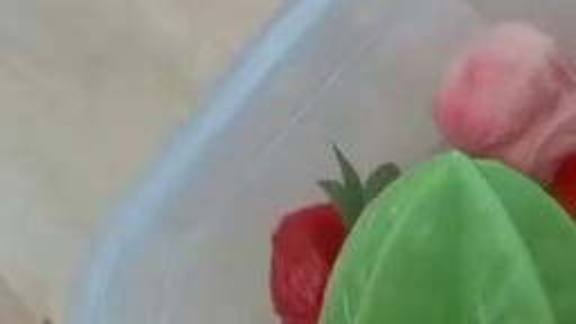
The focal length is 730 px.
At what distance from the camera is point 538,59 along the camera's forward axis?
0.144 metres

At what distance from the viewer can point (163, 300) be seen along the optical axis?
0.643 feet

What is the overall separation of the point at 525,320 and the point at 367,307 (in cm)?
2.0

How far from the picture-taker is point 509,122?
0.466 feet

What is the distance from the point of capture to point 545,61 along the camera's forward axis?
0.474ft

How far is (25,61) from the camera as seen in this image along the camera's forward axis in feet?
0.771

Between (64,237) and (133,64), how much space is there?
2.07 inches

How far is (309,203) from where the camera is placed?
0.179 m

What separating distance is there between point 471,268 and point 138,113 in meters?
0.140

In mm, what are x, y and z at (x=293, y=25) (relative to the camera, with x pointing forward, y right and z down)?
(192, 2, -34)

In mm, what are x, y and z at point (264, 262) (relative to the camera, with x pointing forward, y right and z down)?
(183, -5, 25)

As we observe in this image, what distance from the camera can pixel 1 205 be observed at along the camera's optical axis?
23.0cm

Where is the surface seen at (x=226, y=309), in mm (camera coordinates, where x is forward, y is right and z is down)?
(186, -15, 38)

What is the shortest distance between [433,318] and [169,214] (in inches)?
4.80

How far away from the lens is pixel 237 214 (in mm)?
190

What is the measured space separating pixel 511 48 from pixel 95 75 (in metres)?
0.124

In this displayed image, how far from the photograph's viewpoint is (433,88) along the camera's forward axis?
0.170 meters

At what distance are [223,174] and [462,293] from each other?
113 mm
